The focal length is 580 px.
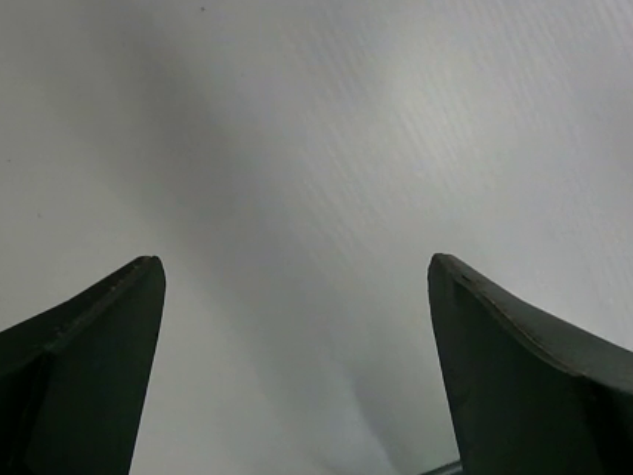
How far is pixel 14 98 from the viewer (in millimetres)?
265

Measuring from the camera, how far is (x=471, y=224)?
29.4cm

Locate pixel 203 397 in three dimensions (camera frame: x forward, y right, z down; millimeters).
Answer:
(350, -68, 95)

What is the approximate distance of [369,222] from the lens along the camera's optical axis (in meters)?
0.294

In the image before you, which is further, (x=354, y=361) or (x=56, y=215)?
(x=354, y=361)

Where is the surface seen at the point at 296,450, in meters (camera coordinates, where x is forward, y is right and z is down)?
(0.369, -0.013, 0.132)

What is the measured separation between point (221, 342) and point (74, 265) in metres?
0.091

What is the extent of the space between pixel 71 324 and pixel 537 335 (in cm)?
7.6

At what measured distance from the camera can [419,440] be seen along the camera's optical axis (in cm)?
36.3

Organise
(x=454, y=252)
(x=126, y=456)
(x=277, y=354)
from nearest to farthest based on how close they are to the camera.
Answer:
(x=126, y=456) < (x=454, y=252) < (x=277, y=354)

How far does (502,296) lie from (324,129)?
17.3 cm

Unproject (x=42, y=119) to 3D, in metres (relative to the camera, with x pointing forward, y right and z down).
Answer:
(0.270, -0.133, -0.057)

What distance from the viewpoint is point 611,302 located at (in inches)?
12.41

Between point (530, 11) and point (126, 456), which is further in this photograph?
point (530, 11)

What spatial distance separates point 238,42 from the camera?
0.829ft

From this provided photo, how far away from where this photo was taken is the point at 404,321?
12.69 inches

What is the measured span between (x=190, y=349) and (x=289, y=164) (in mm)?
127

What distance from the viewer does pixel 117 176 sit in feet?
0.929

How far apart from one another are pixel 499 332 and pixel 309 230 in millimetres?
202

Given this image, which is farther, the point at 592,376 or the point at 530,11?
the point at 530,11

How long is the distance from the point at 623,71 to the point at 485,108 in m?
0.062

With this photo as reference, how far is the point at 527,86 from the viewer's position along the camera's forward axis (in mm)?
262

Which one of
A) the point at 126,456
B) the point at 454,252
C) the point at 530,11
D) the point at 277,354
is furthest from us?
the point at 277,354
